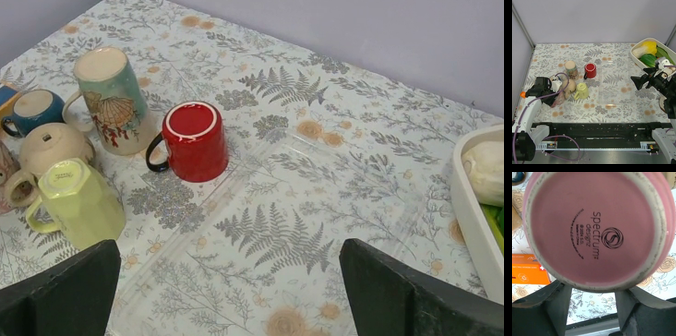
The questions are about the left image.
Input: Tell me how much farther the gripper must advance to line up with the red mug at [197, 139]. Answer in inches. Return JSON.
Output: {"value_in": 12.3}
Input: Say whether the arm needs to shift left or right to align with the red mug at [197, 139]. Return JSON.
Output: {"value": "left"}
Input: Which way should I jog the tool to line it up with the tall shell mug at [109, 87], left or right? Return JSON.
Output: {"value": "left"}
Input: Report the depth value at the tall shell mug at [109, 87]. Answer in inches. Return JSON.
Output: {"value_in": 20.9}
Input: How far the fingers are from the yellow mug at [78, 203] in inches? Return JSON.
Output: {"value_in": 14.2}
